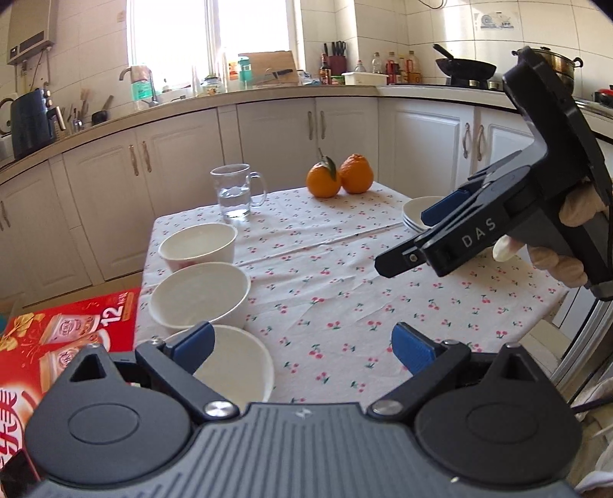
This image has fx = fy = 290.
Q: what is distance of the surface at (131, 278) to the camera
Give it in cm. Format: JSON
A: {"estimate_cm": 125.7}
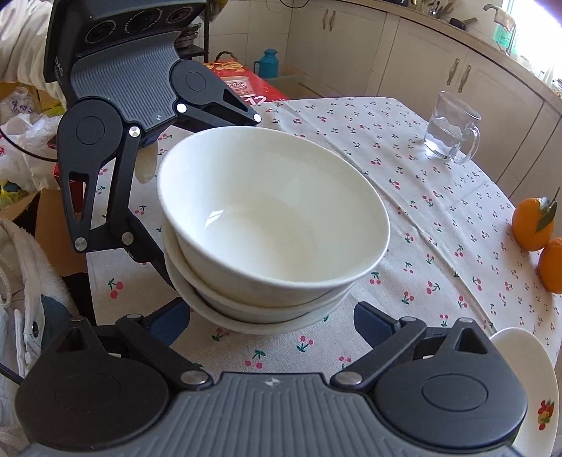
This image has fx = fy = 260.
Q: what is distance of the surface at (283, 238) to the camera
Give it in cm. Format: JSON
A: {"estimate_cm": 15.5}
